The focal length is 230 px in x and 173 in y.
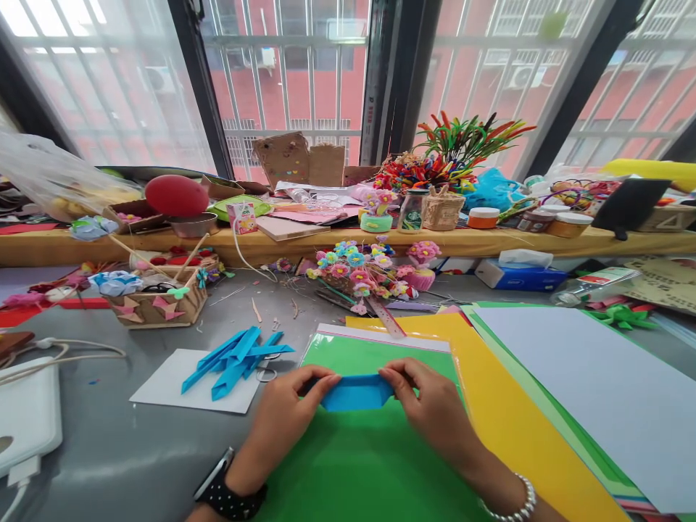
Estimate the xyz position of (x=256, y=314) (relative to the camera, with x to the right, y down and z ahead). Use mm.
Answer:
(-171, 132, 420)

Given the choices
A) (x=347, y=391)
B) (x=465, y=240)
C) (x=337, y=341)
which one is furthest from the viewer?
(x=465, y=240)

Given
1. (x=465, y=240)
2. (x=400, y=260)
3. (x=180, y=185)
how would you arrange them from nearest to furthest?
(x=180, y=185) < (x=465, y=240) < (x=400, y=260)

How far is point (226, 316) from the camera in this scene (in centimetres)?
40.6

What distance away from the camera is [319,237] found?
49.8 centimetres

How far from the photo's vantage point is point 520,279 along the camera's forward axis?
551 mm

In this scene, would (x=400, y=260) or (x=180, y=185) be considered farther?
(x=400, y=260)

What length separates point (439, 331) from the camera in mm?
397

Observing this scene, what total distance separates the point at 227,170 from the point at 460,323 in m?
1.120

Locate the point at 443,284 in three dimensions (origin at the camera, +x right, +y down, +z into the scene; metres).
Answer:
(0.235, 0.077, 0.596)

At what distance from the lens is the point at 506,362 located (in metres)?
0.351

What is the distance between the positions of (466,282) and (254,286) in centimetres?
52.4

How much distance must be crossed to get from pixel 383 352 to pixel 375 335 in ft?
0.138

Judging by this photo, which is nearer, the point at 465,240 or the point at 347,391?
the point at 347,391

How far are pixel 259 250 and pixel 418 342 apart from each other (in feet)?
1.365

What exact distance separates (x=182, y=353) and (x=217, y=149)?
102.0 cm

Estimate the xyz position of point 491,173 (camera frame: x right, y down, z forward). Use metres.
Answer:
(0.398, -0.324, 0.666)

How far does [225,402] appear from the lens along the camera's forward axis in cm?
26.4

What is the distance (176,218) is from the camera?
491 mm

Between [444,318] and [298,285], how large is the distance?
1.012 ft

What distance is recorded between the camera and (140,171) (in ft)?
2.368

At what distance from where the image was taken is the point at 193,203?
1.545 ft

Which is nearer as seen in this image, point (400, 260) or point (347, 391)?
point (347, 391)
